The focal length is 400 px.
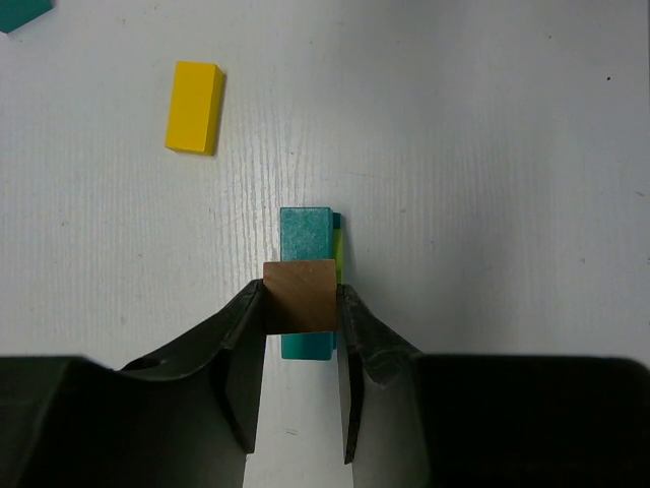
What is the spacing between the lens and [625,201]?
214 millimetres

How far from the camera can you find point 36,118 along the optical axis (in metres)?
0.246

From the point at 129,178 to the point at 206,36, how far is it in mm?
97

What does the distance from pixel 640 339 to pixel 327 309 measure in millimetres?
190

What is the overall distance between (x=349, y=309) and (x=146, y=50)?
217mm

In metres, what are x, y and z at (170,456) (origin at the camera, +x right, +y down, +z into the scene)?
(-0.022, 0.032, 0.060)

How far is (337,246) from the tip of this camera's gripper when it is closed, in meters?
0.060

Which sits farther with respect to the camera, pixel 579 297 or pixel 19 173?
pixel 19 173

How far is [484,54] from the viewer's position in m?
0.220

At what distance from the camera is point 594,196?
0.708ft

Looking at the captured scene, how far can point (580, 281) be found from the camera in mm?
217

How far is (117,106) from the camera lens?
24.1 cm

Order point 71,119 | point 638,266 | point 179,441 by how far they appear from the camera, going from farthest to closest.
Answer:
point 71,119
point 638,266
point 179,441

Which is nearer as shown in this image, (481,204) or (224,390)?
(224,390)

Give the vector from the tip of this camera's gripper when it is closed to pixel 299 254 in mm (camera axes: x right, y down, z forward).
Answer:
(-4, -13, 45)

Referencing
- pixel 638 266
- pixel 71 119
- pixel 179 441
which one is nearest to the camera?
pixel 179 441

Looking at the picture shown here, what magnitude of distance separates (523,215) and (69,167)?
10.64 inches

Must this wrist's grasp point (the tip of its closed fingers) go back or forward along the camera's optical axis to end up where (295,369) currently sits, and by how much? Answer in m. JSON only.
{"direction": "forward", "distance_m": 0.083}

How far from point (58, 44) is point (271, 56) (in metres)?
0.135

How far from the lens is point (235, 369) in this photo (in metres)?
0.089

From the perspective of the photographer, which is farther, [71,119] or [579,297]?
[71,119]

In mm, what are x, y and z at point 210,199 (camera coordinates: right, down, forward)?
(-63, -28, 236)

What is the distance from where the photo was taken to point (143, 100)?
0.239 metres

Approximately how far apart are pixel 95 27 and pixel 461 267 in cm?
26.2

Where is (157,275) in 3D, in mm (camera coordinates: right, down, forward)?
(-96, 16, 240)

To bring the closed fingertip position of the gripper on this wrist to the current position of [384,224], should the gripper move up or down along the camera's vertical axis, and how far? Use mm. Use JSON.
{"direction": "up", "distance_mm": 30}

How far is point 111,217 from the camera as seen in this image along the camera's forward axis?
0.242 meters
